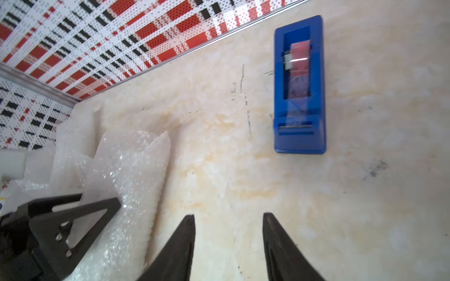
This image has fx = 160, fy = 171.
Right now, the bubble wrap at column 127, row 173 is 20.8 cm from the gripper tips.
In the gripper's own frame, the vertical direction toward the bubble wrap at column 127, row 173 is down.
